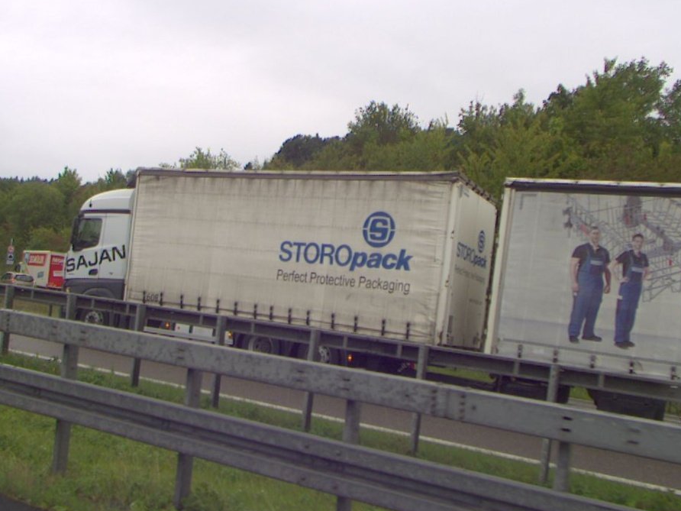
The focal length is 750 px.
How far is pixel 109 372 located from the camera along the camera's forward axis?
10972 mm

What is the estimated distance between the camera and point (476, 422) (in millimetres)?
4311

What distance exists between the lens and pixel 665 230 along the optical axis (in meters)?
12.5

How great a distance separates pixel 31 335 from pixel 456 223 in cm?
926

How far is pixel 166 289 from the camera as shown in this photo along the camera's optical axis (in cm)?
1680

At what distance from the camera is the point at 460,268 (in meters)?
13.8

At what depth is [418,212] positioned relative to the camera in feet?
47.1

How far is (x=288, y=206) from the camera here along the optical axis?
15658 millimetres

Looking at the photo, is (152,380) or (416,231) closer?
(152,380)

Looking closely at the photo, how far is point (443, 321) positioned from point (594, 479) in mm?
6438

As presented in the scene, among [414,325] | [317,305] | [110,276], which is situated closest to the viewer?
[414,325]

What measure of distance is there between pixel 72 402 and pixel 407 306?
30.3ft

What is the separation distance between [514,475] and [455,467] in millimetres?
611

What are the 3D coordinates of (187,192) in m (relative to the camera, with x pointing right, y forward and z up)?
(-3.45, 16.85, 1.34)

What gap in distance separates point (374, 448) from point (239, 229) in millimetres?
8967

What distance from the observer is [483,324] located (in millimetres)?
14125

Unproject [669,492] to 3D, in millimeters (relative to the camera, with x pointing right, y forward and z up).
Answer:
(3144, 7353, -2196)

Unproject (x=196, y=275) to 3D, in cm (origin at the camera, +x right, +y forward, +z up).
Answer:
(-320, 1649, -42)

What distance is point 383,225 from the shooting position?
48.0ft

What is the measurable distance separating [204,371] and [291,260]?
33.8 ft

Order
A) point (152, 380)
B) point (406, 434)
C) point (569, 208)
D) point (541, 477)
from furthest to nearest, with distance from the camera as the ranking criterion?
point (569, 208)
point (152, 380)
point (406, 434)
point (541, 477)

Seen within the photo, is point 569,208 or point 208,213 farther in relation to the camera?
point 208,213

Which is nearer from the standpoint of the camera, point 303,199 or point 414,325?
point 414,325
